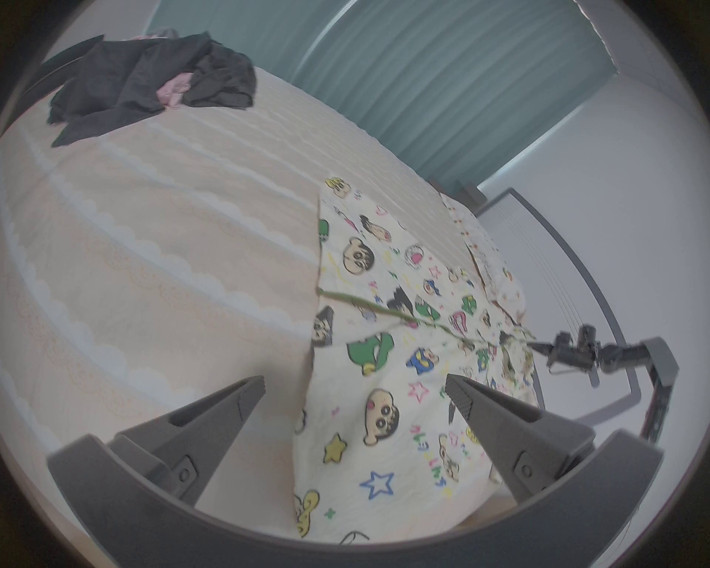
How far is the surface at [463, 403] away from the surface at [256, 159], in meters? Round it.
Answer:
0.33 meters
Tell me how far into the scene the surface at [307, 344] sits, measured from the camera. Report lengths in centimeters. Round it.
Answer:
Around 14 centimeters.
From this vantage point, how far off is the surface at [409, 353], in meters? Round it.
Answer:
Its depth is about 0.20 meters.
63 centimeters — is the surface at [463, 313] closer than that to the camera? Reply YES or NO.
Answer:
YES
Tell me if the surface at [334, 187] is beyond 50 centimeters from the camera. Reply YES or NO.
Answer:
NO
